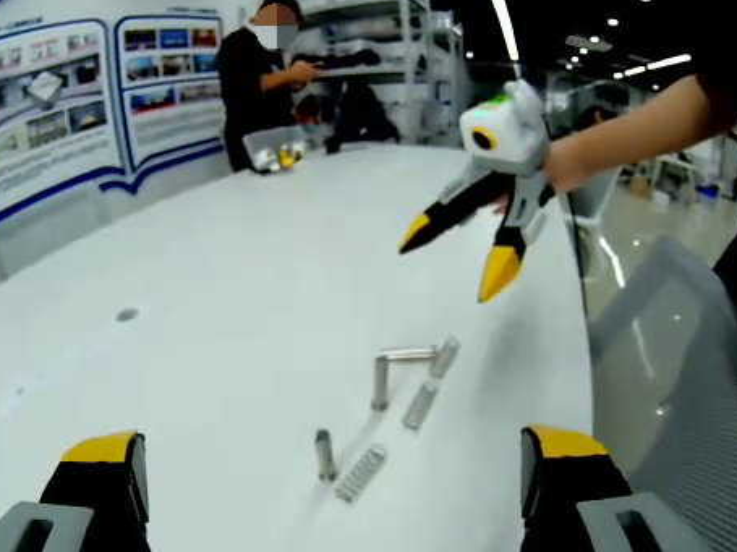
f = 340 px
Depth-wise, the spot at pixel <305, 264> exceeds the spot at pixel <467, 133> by 25.5 centimetres.
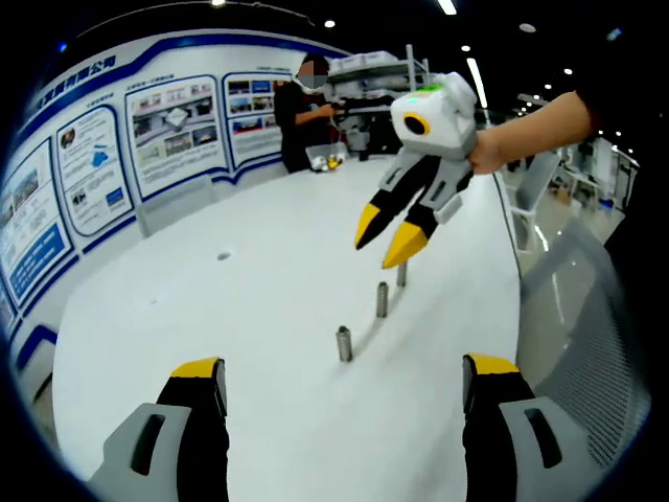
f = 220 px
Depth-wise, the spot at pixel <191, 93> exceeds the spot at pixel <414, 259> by 88.6 centimetres.
